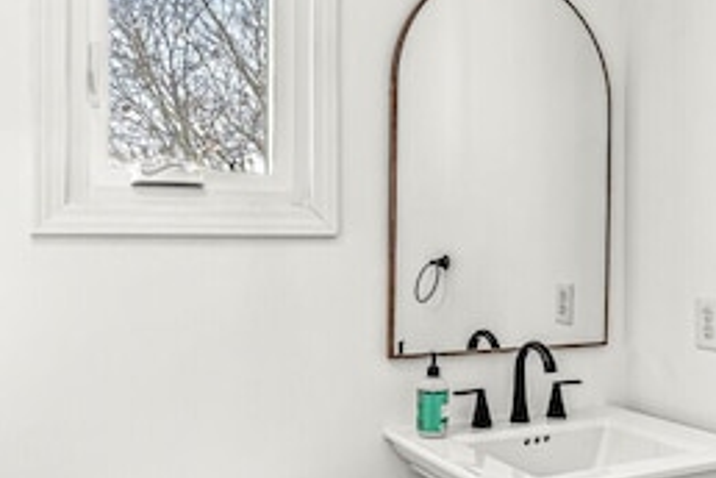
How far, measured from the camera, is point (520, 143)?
1.95m

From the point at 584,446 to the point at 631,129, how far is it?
804mm

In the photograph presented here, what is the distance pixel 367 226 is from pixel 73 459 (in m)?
0.73

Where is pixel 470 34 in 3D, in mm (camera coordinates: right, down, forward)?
(267, -470, 1907)

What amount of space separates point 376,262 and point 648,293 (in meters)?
0.71

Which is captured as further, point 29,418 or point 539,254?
point 539,254

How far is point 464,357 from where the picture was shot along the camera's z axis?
1.90 metres

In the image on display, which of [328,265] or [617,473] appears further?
[328,265]

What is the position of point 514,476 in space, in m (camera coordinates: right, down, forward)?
(0.29, 0.44, 1.49)

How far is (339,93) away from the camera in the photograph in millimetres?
1792

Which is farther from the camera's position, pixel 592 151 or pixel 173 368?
pixel 592 151

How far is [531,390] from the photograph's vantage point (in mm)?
1961

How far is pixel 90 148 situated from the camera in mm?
1634

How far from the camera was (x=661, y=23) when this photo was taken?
6.47ft

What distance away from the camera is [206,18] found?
1733 millimetres

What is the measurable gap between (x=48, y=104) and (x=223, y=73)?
1.12 feet

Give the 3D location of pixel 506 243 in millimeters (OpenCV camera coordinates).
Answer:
(358, 11, 1935)

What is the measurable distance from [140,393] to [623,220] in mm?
1236

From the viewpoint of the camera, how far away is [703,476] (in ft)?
5.05

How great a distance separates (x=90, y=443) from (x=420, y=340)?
0.70m

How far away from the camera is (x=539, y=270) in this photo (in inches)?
77.3
